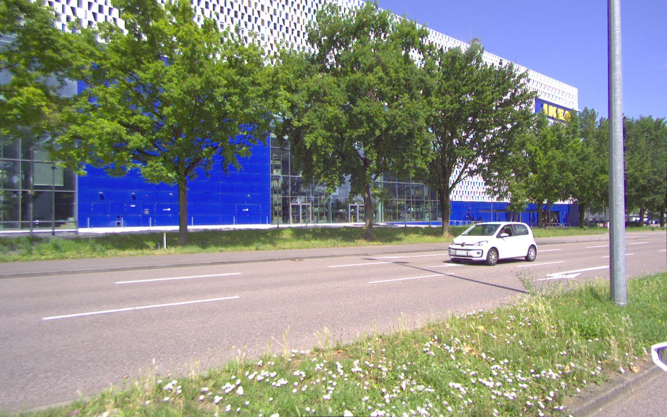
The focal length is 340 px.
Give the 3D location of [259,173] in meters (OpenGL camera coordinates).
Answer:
(-8.13, 3.78, -36.41)

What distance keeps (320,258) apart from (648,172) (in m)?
61.5

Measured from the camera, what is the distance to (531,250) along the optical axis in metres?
13.1

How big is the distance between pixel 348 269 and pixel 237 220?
26878 mm

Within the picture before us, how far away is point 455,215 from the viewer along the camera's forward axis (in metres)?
53.5

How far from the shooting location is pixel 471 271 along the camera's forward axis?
372 inches

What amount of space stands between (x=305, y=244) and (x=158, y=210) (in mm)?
19294

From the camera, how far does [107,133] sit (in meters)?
13.5

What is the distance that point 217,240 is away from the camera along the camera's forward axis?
19.5 metres

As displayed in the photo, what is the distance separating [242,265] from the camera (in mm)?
11818

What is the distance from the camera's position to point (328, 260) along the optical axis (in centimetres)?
1304

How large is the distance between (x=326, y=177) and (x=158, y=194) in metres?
19.3

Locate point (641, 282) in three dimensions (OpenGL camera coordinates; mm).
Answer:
(5913, -1330, -6614)

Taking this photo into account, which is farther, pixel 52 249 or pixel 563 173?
pixel 563 173

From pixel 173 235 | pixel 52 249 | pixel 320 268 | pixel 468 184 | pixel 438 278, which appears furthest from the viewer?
pixel 468 184

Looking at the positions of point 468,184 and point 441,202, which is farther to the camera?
point 468,184

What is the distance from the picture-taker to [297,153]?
943 inches

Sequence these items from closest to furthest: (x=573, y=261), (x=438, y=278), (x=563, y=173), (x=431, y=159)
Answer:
(x=438, y=278) → (x=573, y=261) → (x=431, y=159) → (x=563, y=173)

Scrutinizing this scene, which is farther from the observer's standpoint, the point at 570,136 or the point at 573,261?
the point at 570,136

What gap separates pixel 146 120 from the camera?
14603mm

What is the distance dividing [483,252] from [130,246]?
15754 mm

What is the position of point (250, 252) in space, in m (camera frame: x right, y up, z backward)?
(-3.90, -1.80, -15.61)

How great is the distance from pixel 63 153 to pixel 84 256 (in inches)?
192
